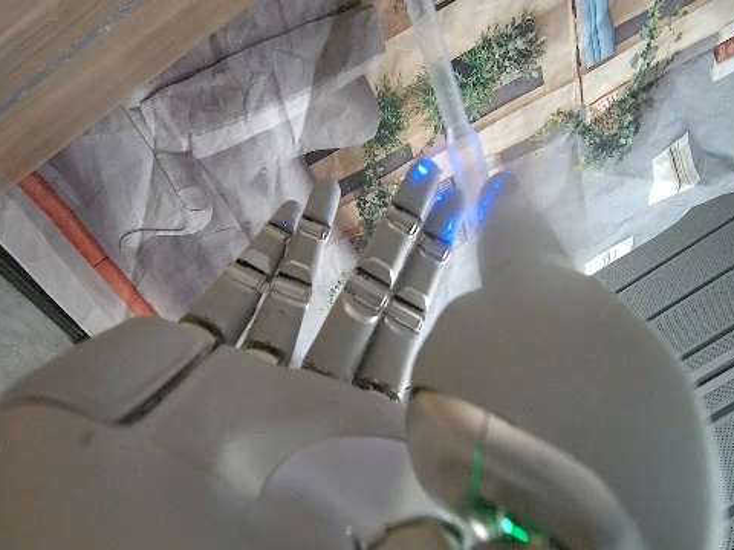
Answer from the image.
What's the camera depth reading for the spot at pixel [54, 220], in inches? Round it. 23 inches.
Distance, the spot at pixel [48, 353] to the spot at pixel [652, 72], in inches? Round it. 52 inches.
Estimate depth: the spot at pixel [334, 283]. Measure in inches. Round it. 31 inches.
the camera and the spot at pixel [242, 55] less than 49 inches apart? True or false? True.
